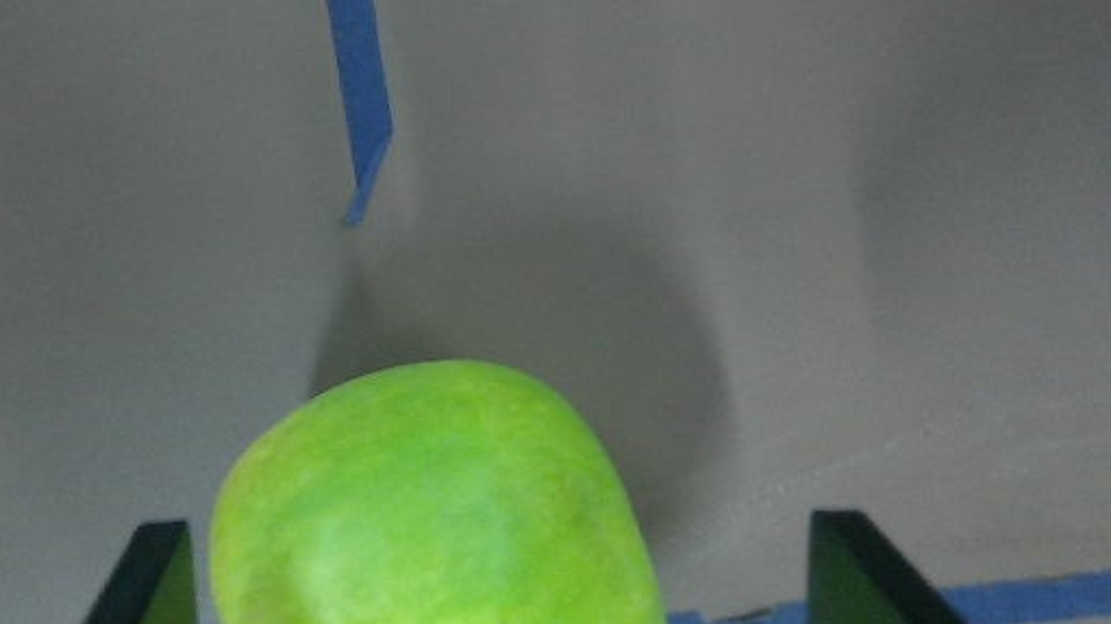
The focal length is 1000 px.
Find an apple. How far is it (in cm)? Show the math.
Pixel: (427, 533)
Endpoints: (211, 528), (638, 528)
Size in pixels = 638 - 211 = 427 px
Real size ≈ 8.1 cm
Depth = focal length · real size / size in pixels = 1000 · 8.1 / 427 = 19.0 cm
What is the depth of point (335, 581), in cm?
17.2
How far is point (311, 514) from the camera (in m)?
0.177
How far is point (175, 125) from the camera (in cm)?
22.1
